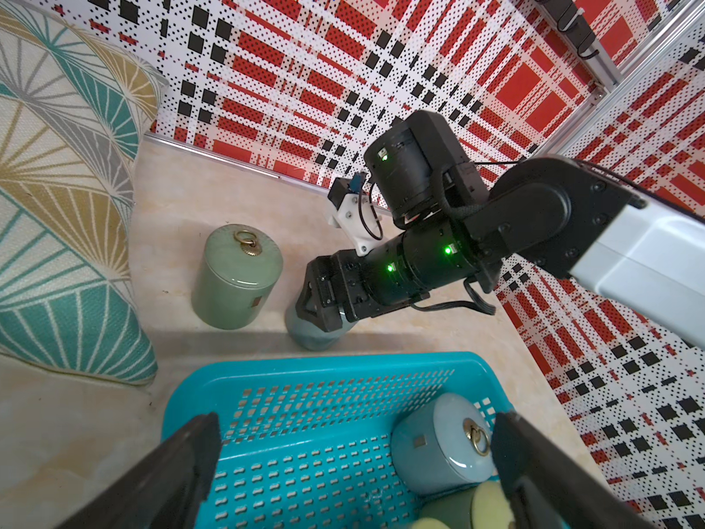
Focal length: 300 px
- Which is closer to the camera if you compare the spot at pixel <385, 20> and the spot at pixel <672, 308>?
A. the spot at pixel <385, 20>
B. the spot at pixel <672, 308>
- B
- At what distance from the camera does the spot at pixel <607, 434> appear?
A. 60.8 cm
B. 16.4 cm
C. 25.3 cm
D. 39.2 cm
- A
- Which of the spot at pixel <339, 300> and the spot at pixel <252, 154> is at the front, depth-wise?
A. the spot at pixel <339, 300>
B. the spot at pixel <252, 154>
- A
